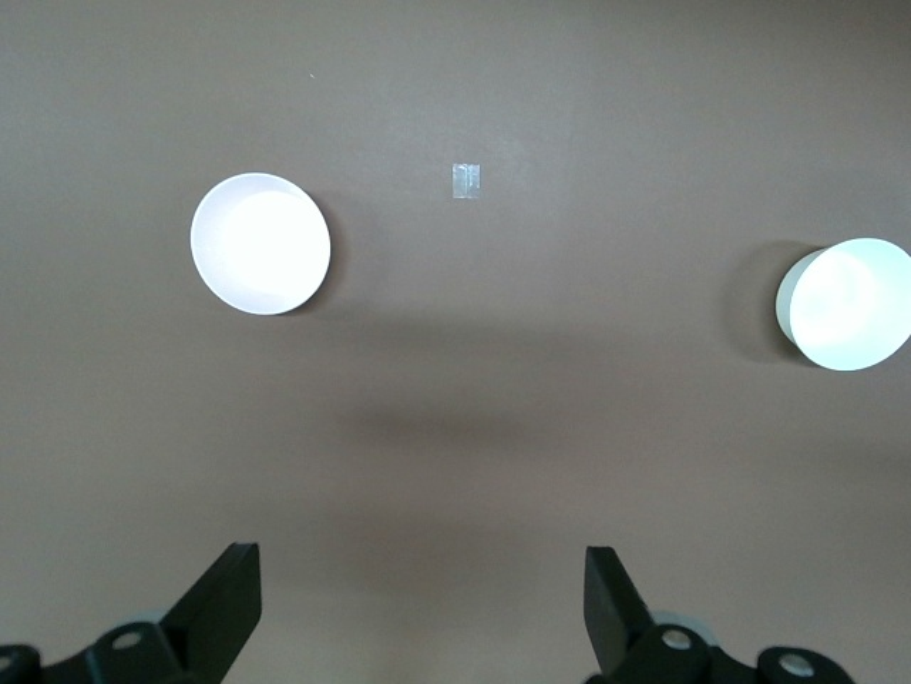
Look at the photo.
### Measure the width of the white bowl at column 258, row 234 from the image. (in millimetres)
117 millimetres

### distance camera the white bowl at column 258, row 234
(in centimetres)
50.7 centimetres

